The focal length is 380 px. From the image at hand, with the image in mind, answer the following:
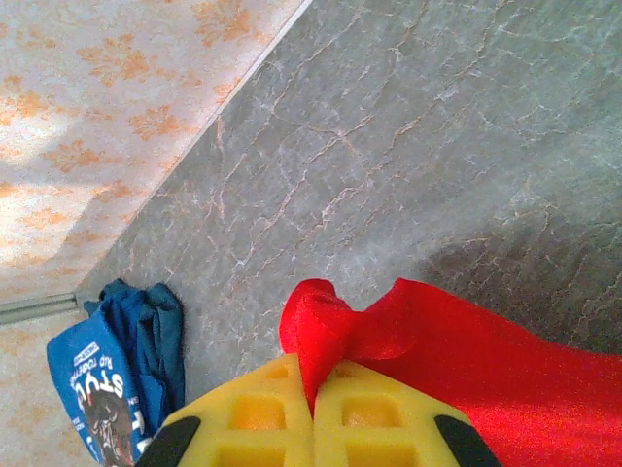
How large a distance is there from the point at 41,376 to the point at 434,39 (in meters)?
0.853

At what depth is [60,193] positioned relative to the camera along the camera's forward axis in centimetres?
44.8

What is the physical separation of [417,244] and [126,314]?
1.302 feet

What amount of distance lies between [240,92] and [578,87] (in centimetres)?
27.2

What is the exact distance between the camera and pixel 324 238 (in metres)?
0.308

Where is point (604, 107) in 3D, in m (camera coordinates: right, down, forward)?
(0.142, -0.060, 0.184)

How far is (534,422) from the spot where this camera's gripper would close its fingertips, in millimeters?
129

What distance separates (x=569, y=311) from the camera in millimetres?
201

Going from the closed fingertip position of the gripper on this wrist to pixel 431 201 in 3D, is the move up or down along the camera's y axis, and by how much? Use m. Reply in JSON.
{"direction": "up", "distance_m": 0.054}

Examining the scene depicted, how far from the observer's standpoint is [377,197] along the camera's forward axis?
0.892 feet

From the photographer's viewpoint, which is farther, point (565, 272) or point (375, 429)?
point (565, 272)

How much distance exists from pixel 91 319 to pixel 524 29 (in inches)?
21.85

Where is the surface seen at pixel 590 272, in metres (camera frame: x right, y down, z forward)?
(0.142, 0.022, 0.193)

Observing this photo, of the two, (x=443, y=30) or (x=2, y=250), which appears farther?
(x=2, y=250)

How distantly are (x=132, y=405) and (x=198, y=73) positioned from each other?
15.02 inches

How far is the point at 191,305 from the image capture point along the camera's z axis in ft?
1.471

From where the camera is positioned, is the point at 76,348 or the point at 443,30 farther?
the point at 76,348

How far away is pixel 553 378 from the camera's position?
0.561ft

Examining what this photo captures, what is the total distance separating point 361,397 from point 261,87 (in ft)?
1.044

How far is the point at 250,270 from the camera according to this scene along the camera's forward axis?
1.223 ft

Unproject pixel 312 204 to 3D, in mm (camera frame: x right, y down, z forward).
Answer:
(-2, -21, 313)

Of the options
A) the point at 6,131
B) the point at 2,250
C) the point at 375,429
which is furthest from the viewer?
the point at 2,250

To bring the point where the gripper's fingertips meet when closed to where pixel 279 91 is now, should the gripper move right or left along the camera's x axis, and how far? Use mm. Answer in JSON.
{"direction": "left", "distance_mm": 31}

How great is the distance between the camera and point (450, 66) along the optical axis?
23.1 centimetres

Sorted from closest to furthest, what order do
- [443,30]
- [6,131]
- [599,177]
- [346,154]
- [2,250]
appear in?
1. [599,177]
2. [443,30]
3. [346,154]
4. [6,131]
5. [2,250]

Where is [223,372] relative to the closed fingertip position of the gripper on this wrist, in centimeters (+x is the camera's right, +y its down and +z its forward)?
(-10.2, 12.1, 32.5)

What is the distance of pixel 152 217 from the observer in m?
0.496
